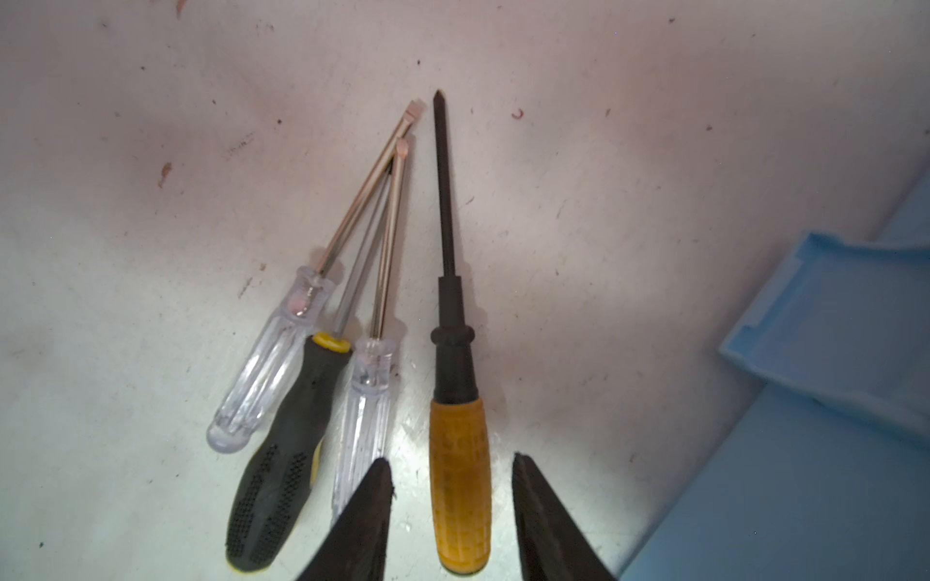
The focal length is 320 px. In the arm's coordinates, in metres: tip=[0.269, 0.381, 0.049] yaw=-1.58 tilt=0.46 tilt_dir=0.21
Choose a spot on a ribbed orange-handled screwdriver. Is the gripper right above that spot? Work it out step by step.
Ribbed orange-handled screwdriver: pixel (460, 458)
Where the gripper would land: (447, 448)
Gap right in the picture ≈ 0.004 m
Gap up in the picture ≈ -0.003 m
Picture right, in the arm's axes = (cos(yaw), sin(yaw)) = (cos(-1.58), sin(-1.58)) = (-0.009, -1.000)
Picture up, in the arm's axes = (-sin(yaw), cos(yaw)) = (1.000, -0.009)
Move = gap right × picture right + gap up × picture up = 0.004 × (-0.009, -1.000) + (-0.003) × (1.000, -0.009) = (-0.003, -0.004) m
Target = tip + move = (0.269, 0.381) + (-0.003, -0.004) = (0.266, 0.377) m
Distance to move = √((-0.003)² + (-0.004)²) = 0.005 m
Lined up (within 0.02 m)? 0.005 < 0.02, so yes
